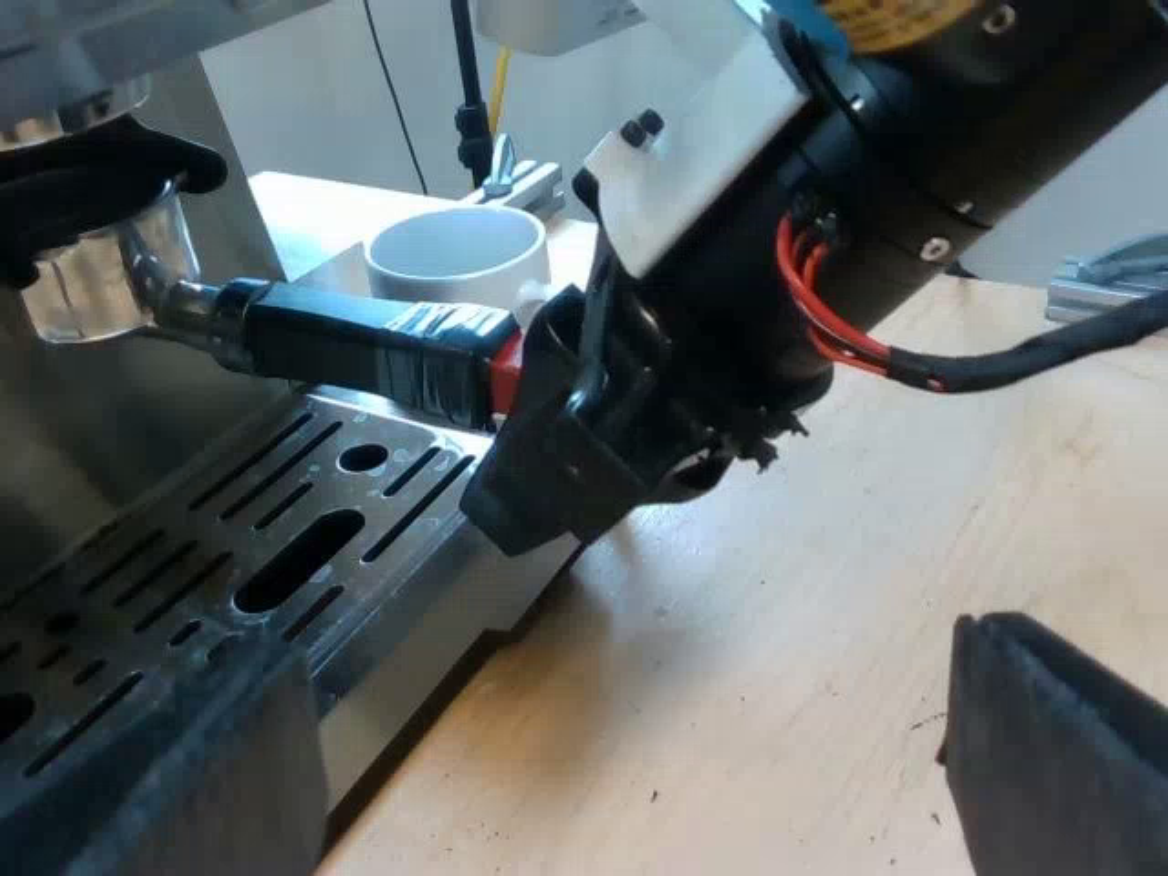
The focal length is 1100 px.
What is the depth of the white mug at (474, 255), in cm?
49.6
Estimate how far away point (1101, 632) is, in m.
0.39
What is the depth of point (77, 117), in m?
0.26
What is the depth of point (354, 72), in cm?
135.2
